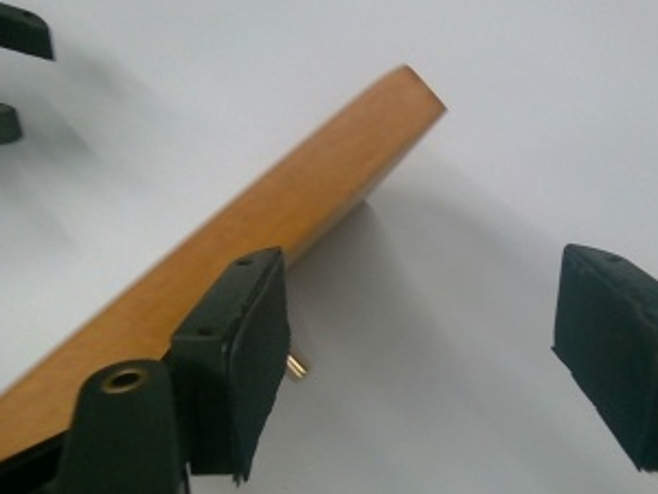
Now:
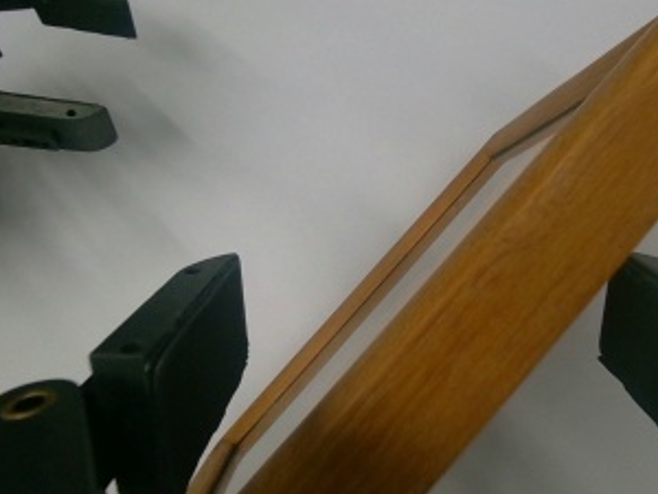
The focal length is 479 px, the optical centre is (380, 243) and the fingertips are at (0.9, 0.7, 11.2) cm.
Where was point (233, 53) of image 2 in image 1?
[146, 87]
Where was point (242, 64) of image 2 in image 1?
[151, 95]
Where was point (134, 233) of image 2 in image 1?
[28, 227]
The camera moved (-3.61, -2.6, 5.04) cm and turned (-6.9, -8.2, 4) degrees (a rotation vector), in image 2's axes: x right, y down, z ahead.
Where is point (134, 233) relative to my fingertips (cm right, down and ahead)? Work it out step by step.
Match in image 1: (28, 227)
Lens distortion: small
With the camera's turn undone = (28, 227) rotated by (6.9, 8.2, -4) degrees = (120, 193)
Shift in y = 193 − 233 = -40 px
Pixels from centre = 193 − 243 = -50 px
Depth = (focal length × move down − pixels from centre × move ahead) / shift = (479 × (-2.6) − (-50) × 5.04) / (-40) = (-1245.4 − (-252)) / (-40) = -993.4 / (-40) = 24.8 cm
Right of the camera = (x − centre x) × depth / focal length = (134 − 380) × 24.8 / 479 = -12.7 cm
Down from the camera = (y − centre y) × depth / focal length = (233 − 243) × 24.8 / 479 = -0.5 cm
Offset = (right, down, depth) − fingertips = (-12.7, -0.5, 24.8) − (0.9, 0.7, 11.2) = (-13.6, -1.2, 13.6) cm
Between the fingers? no
